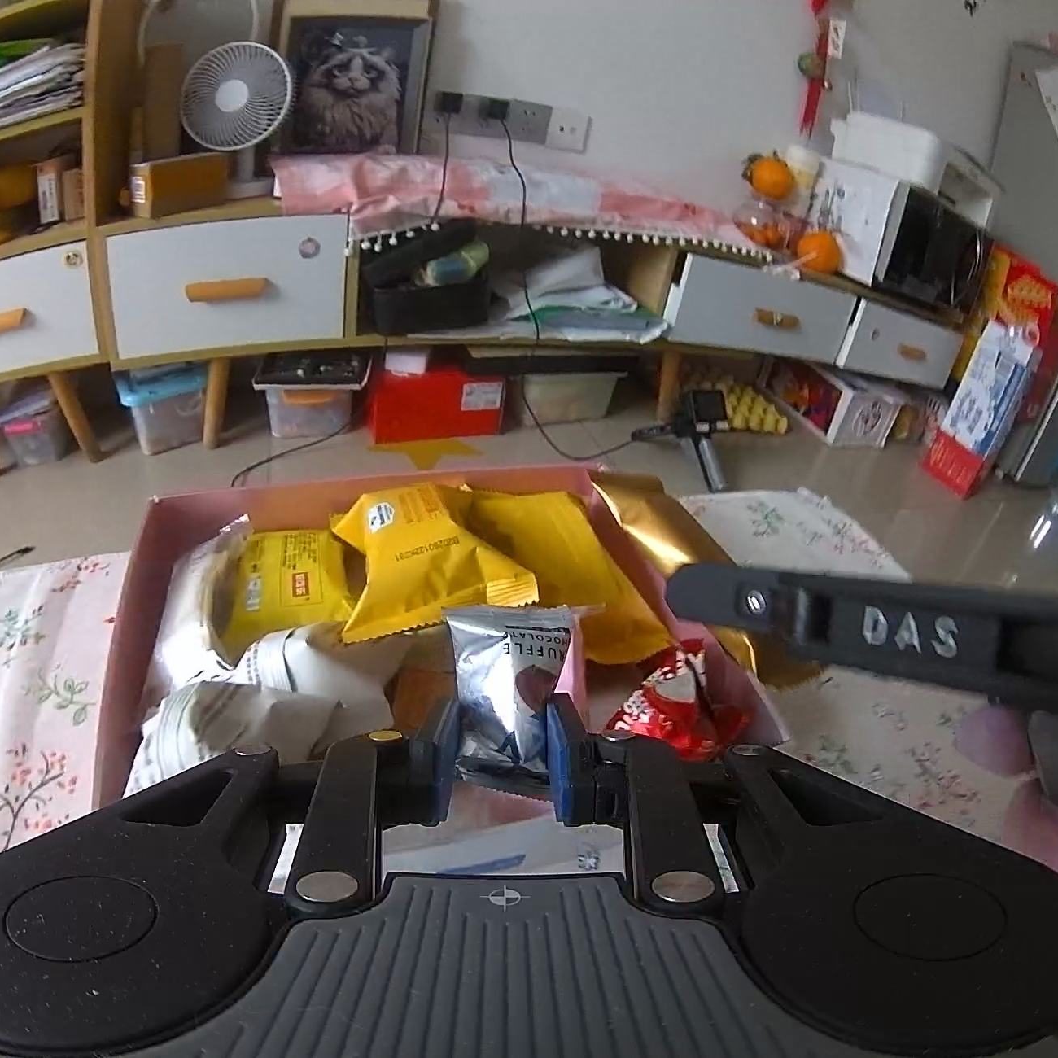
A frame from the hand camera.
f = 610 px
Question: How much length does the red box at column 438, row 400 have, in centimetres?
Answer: Somewhere around 23.5 centimetres.

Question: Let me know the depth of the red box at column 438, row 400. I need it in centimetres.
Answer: I'd say 100.1 centimetres.

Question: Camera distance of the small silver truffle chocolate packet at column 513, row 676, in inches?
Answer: Looks like 5.4 inches.

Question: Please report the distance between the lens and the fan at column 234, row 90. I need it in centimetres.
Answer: Maybe 63.8 centimetres.

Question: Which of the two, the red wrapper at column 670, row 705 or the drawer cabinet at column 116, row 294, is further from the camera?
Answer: That would be the drawer cabinet.

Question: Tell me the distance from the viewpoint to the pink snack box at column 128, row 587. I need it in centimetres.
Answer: Its depth is about 22.5 centimetres.

